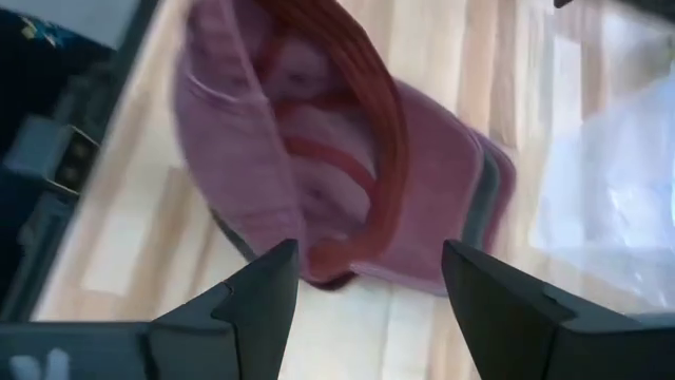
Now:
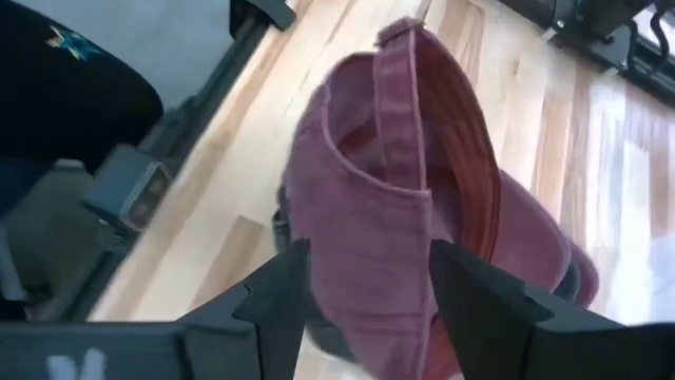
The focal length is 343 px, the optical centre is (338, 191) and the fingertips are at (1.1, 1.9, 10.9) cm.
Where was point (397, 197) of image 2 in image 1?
[244, 108]
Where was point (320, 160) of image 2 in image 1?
[185, 90]
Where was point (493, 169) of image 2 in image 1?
[389, 82]
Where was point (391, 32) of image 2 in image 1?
out of view
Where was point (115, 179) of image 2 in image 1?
[34, 148]
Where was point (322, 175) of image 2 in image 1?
[190, 104]
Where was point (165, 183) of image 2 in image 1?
[91, 147]
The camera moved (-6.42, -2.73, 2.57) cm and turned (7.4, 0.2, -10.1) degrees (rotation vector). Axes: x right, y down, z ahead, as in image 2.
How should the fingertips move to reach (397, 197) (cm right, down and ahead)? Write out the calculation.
In image 1: (244, 108)
Lens distortion: small
With the camera's turn undone = (244, 108) rotated by (-7.4, -0.2, 10.1) degrees = (257, 139)
Shift in x = 257 − 397 = -140 px
Pixels from centre = 257 − 338 = -81 px
Depth = (focal length × move right − pixels from centre × move ahead) / shift = (343 × (-6.42) − (-81) × 2.57) / (-140) = (-2202.06 − (-208.17)) / (-140) = -1993.89 / (-140) = 14.2 cm
Right of the camera = (x − centre x) × depth / focal length = (397 − 338) × 14.2 / 343 = 2.4 cm
Down from the camera = (y − centre y) × depth / focal length = (197 − 191) × 14.2 / 343 = 0.2 cm
From the fingertips = (right, down, depth) − fingertips = (2.4, 0.2, 14.2) − (1.1, 1.9, 10.9) = (1.3, -1.7, 3.3) cm
Between the fingers? no
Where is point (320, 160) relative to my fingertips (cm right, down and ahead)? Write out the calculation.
In image 1: (185, 90)
Lens distortion: small
With the camera's turn undone = (185, 90) rotated by (-7.4, -0.2, 10.1) degrees = (204, 112)
Shift in x = 204 − 320 = -116 px
Pixels from centre = 204 − 338 = -134 px
Depth = (focal length × move right − pixels from centre × move ahead) / shift = (343 × (-6.42) − (-134) × 2.57) / (-116) = (-2202.06 − (-344.38)) / (-116) = -1857.68 / (-116) = 16.0 cm
Right of the camera = (x − centre x) × depth / focal length = (320 − 338) × 16.0 / 343 = -0.8 cm
Down from the camera = (y − centre y) × depth / focal length = (160 − 191) × 16.0 / 343 = -1.4 cm
From the fingertips = (right, down, depth) − fingertips = (-0.8, -1.4, 16.0) − (1.1, 1.9, 10.9) = (-1.9, -3.3, 5.1) cm
Between the fingers? no
